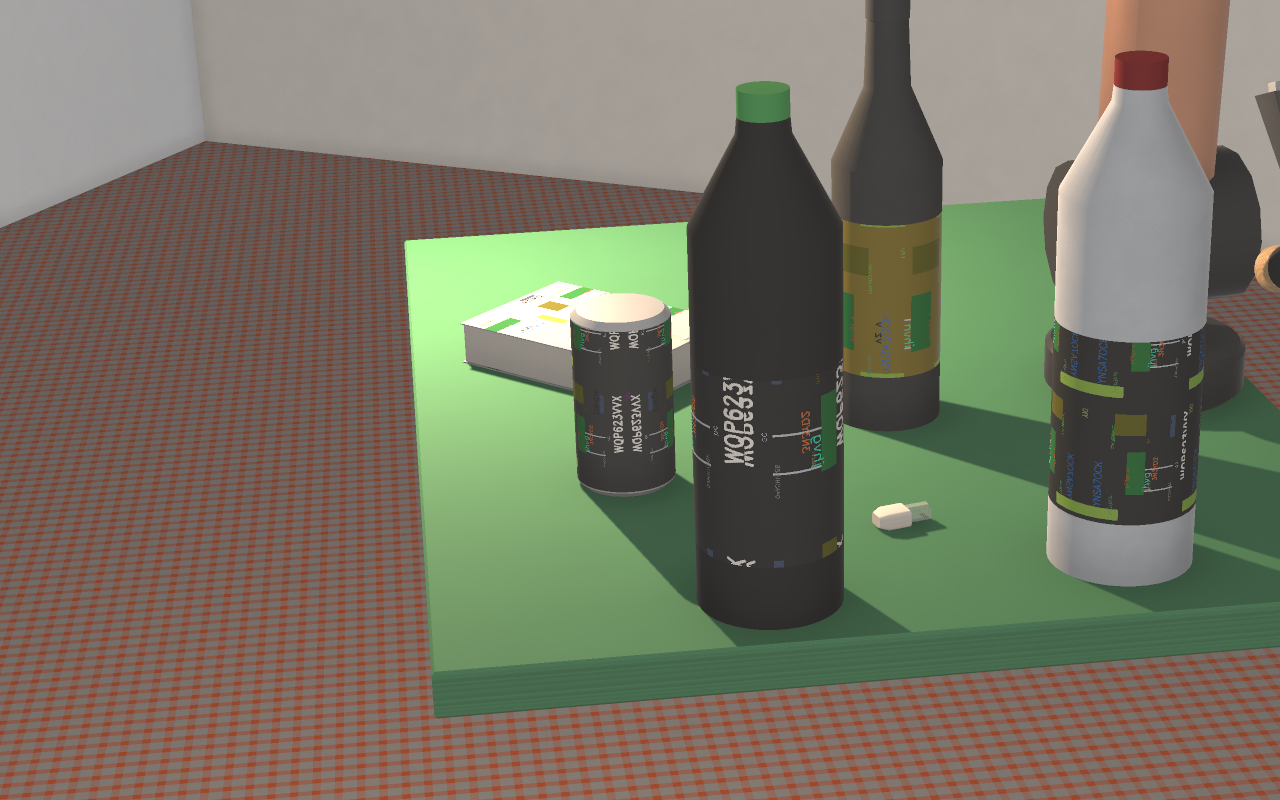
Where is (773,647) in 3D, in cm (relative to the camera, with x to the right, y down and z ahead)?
(7.7, 14.2, 134.0)

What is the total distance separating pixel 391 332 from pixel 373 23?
4.309 ft

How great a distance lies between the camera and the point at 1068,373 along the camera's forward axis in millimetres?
1368

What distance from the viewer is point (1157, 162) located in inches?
51.63

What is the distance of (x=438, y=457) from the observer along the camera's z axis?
1.61 metres

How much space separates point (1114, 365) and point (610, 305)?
0.35m

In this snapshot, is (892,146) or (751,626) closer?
(751,626)

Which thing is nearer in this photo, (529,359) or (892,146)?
(892,146)

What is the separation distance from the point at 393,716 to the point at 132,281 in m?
2.04

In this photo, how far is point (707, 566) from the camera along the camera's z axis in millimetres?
1364

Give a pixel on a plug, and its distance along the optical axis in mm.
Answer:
(900, 515), 1475 mm

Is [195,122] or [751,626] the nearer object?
[751,626]

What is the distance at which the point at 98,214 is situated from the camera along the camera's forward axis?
17.648 feet

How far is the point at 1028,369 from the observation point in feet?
5.68

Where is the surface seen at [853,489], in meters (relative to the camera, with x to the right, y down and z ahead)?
(0.141, 0.059, 1.540)

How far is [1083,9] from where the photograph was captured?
4831 mm

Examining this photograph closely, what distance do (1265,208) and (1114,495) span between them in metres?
3.61

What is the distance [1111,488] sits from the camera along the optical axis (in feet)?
4.50

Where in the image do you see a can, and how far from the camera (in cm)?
(623,394), 151.0 cm
